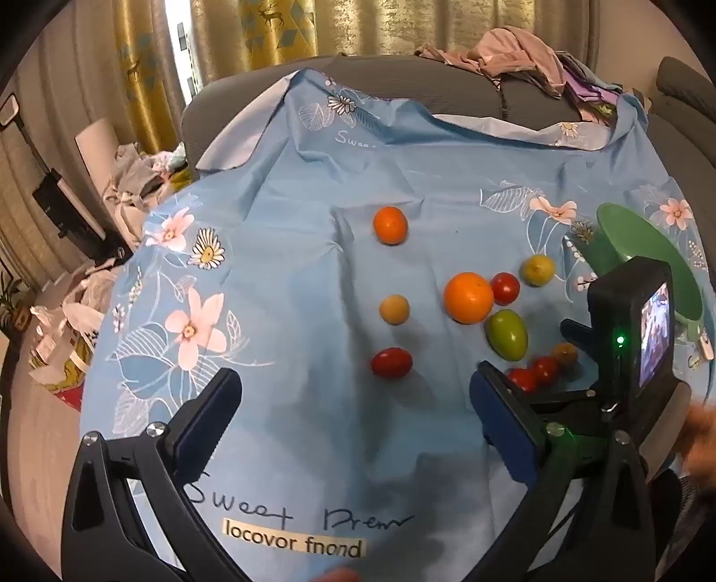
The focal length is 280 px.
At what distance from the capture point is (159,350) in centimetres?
22.5

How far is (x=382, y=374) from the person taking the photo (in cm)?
20.0

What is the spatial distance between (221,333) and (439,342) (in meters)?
0.203

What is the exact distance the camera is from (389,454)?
0.159 meters

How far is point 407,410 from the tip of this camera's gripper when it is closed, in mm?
89

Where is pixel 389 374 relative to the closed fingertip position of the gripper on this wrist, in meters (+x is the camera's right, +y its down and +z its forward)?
(0.023, 0.027, 0.069)

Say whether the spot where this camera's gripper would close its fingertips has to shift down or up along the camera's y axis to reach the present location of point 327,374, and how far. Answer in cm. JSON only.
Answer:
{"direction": "down", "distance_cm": 2.9}

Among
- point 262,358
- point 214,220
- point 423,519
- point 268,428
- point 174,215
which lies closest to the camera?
point 423,519

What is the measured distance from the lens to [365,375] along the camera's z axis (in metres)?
0.196

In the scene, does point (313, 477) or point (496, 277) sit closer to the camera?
point (313, 477)

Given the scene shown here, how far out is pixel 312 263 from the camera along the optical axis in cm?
26.5

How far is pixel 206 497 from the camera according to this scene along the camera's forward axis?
0.458ft

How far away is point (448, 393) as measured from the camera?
19.9 centimetres

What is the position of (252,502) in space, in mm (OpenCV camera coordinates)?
(-76, 150, 142)

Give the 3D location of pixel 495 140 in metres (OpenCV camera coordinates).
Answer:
(0.320, -0.358, 0.516)

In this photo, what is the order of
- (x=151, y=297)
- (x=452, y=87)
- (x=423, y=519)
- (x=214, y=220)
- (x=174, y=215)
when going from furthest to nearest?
(x=452, y=87), (x=174, y=215), (x=214, y=220), (x=151, y=297), (x=423, y=519)

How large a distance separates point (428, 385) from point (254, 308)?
0.578 feet

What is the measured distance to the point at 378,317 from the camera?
0.817 feet

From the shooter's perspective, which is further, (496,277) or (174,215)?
(174,215)

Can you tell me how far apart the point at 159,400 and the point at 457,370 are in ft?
0.881

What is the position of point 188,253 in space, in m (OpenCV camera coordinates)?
(-0.231, -0.053, 0.318)

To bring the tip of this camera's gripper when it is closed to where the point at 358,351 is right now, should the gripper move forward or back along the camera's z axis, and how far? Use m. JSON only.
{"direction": "forward", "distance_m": 0.072}

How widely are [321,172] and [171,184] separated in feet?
1.266

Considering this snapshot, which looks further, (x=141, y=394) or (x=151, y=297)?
(x=151, y=297)

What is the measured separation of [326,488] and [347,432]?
0.045 meters

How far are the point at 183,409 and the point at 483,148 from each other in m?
0.649

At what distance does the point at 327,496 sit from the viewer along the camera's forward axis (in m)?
0.148
